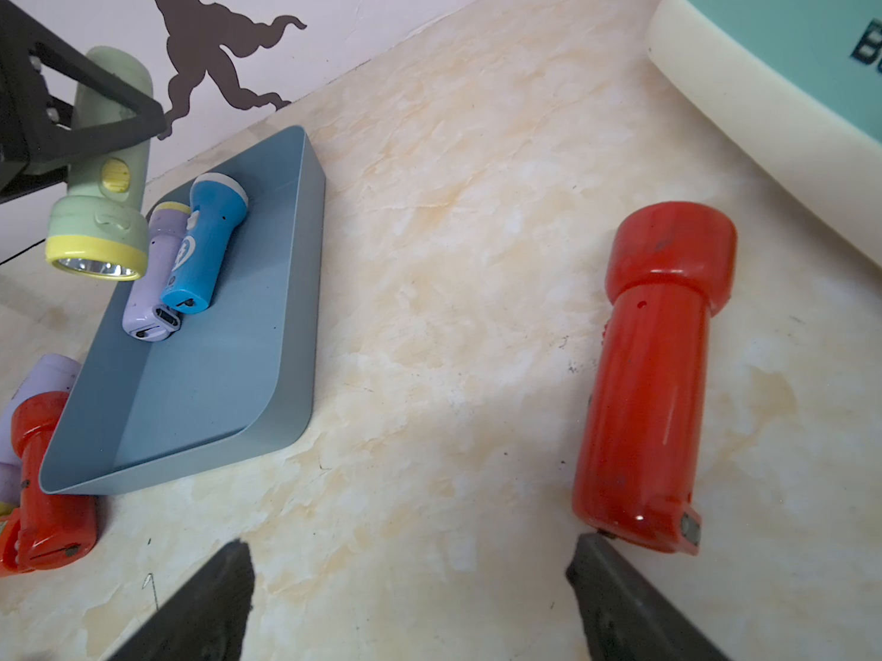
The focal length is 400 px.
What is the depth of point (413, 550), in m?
0.185
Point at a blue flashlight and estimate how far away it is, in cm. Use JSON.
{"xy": [219, 200], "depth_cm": 35.2}
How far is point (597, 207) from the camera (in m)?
0.233
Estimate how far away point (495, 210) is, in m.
0.264
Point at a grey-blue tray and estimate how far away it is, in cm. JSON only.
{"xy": [191, 403], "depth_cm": 29.4}
